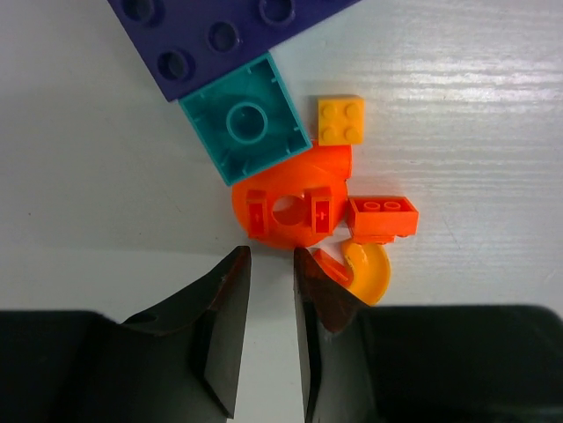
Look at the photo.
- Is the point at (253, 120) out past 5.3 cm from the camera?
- Yes.
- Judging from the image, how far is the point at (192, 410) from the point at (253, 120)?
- Approximately 8.2 cm.
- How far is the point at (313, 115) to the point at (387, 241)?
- Approximately 5.6 cm.
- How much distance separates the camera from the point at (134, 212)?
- Approximately 14.6 cm.
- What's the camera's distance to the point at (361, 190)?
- Approximately 13.9 cm.
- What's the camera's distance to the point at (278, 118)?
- Approximately 11.0 cm.
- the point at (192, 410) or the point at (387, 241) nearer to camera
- The point at (192, 410).
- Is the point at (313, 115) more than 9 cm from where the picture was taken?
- Yes.
